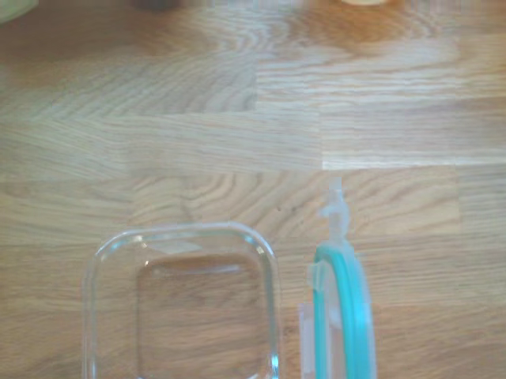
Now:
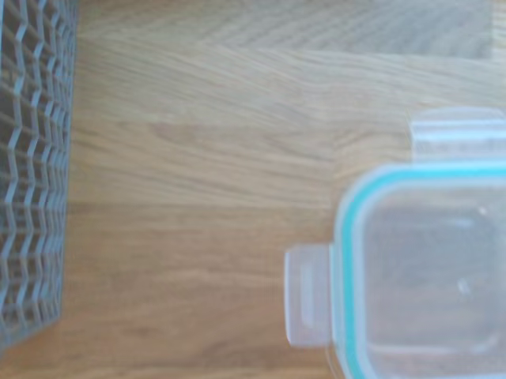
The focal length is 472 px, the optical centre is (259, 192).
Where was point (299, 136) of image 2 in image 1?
[106, 184]
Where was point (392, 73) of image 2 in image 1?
[177, 128]
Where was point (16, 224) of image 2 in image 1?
out of view
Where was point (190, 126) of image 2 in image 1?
[26, 183]
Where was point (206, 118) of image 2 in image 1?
[38, 175]
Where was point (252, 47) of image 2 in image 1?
[71, 119]
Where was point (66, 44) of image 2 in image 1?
out of view
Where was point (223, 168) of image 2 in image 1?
[50, 212]
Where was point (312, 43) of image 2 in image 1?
[115, 112]
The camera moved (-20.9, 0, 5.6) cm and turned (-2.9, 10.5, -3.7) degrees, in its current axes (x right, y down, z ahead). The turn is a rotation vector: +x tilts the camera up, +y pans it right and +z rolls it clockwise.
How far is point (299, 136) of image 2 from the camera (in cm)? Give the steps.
Same point in image 1: (106, 184)
Lens distortion: small
With the camera's turn undone = (106, 184) rotated by (2.9, -10.5, 3.7) degrees = (4, 145)
Shift in x = 4 - 299 = -295 px
Pixels from centre = 4 - 259 = -255 px
Depth = (focal length × move right - pixels from centre × move ahead) / shift = (472 × (-20.9) - (-255) × 5.6) / (-295) = (-9864.8 - (-1428)) / (-295) = -8436.8 / (-295) = 28.6 cm
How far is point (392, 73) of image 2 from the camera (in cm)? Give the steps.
Same point in image 1: (177, 128)
Lens distortion: small
With the camera's turn undone = (177, 128) rotated by (2.9, -10.5, 3.7) degrees = (88, 91)
Shift in x = 88 - 392 = -304 px
Pixels from centre = 88 - 259 = -171 px
Depth = (focal length × move right - pixels from centre × move ahead) / shift = (472 × (-20.9) - (-171) × 5.6) / (-304) = (-9864.8 - (-957.6)) / (-304) = -8907.2 / (-304) = 29.3 cm
